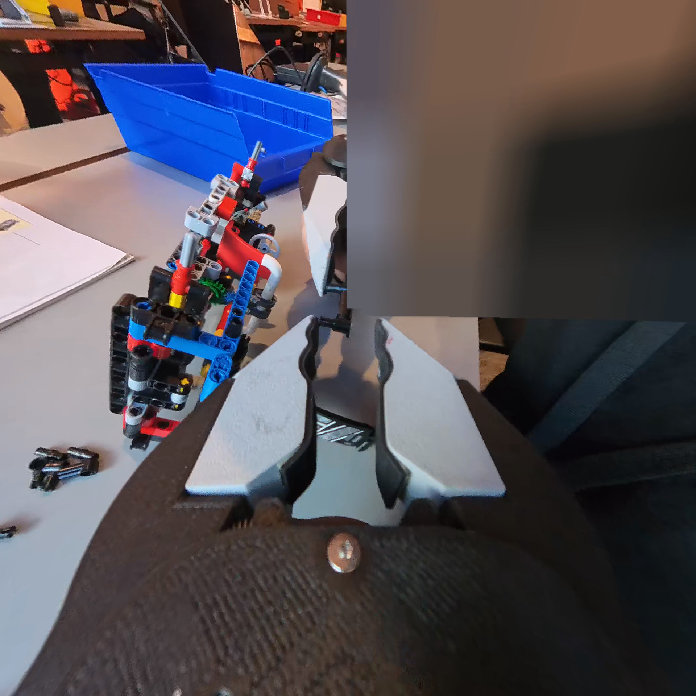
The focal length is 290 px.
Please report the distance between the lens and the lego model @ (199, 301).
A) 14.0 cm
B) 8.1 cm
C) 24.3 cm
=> A)
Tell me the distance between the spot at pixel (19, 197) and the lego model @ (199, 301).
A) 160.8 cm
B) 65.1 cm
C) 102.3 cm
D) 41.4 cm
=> D)
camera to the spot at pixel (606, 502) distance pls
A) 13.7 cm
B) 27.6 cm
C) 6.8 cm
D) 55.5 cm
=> A)
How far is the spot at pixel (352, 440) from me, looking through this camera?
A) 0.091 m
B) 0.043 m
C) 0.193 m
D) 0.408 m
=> C)
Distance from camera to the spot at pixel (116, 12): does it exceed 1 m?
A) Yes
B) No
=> A)
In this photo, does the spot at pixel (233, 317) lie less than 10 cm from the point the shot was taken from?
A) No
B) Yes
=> A)
